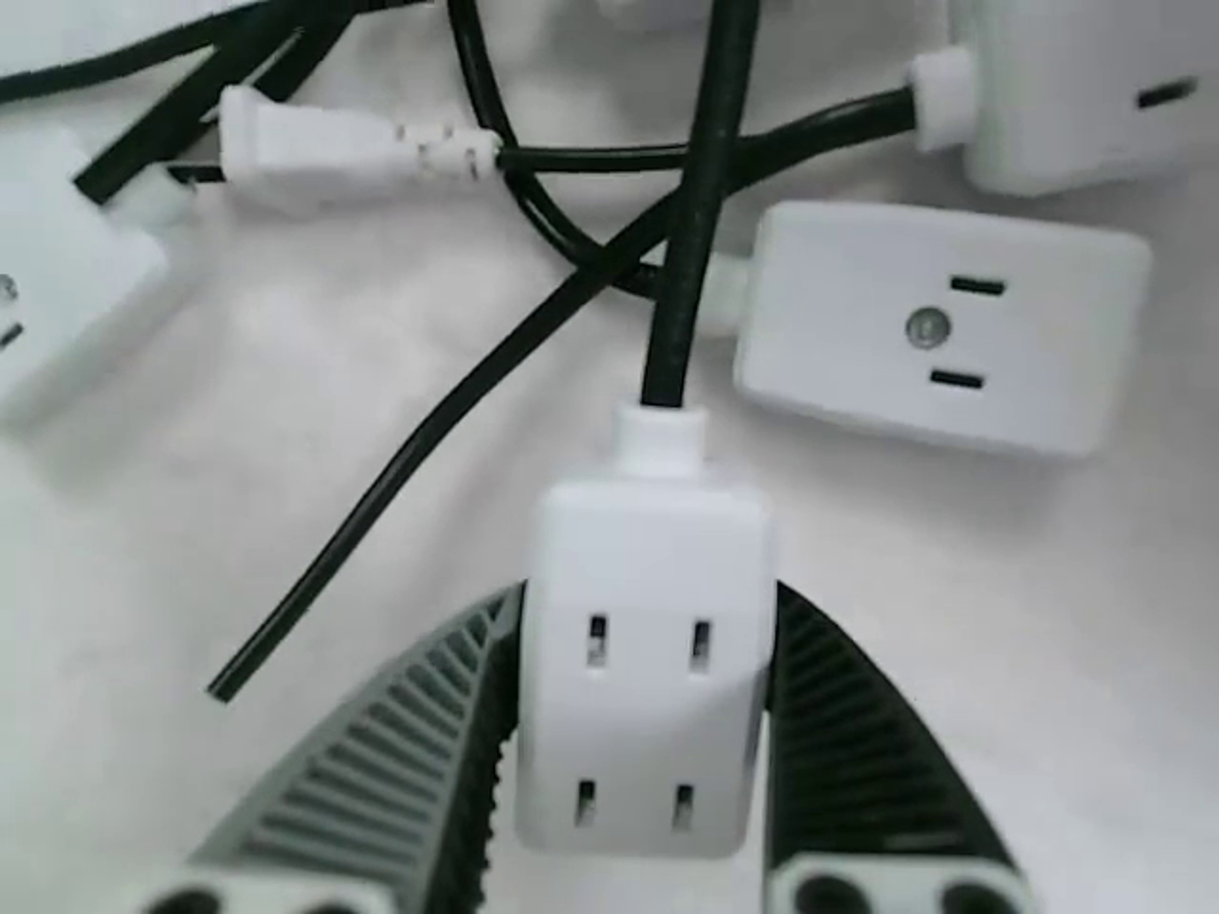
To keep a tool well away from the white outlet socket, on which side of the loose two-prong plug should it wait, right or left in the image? Left
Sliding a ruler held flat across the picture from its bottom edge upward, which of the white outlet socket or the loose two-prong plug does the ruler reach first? The white outlet socket
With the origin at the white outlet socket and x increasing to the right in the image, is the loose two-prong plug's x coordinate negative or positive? Negative
